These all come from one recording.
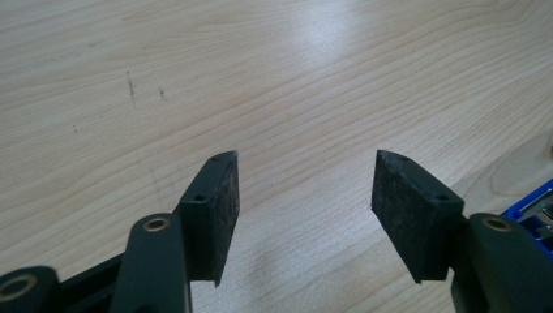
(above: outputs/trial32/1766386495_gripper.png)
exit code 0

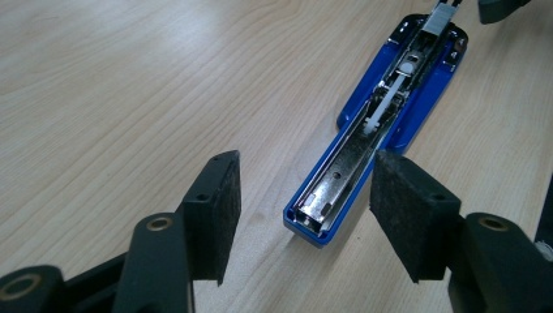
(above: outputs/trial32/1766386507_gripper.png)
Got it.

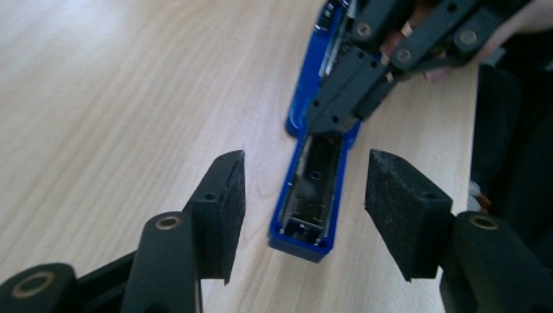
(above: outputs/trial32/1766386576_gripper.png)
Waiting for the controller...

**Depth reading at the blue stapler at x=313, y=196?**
I'd estimate 11.4 cm.

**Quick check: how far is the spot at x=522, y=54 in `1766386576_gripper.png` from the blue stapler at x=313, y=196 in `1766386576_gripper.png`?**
I'd say 34.3 cm.

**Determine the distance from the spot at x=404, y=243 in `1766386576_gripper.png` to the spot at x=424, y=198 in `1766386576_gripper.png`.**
Around 1.5 cm, point to point.

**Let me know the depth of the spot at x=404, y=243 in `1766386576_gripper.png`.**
Roughly 7.7 cm from the viewpoint.

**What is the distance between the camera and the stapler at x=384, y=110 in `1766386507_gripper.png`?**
It's roughly 16.4 cm from the lens.

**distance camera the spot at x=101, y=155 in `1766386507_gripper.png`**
About 19.1 cm from the camera.

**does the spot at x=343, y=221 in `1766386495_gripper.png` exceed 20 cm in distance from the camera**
no

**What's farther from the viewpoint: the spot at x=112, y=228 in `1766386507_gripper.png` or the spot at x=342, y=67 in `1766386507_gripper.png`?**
It's the spot at x=342, y=67 in `1766386507_gripper.png`.

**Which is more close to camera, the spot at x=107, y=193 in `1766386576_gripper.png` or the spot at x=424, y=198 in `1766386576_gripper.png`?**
The spot at x=424, y=198 in `1766386576_gripper.png` sits closer.

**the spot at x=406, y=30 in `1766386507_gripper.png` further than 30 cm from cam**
no

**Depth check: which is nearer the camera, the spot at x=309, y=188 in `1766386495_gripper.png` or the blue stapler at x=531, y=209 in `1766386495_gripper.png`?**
The blue stapler at x=531, y=209 in `1766386495_gripper.png` is closer.

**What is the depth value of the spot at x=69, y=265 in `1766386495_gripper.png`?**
It's roughly 14.5 cm from the lens.

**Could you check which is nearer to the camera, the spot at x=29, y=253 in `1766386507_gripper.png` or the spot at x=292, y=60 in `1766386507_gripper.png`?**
The spot at x=29, y=253 in `1766386507_gripper.png` is closer.

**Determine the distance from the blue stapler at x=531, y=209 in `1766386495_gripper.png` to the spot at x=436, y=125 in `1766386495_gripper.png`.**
Looks like 7.5 cm.

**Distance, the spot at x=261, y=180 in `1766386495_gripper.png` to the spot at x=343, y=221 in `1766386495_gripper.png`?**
About 5.1 cm, straight-line.

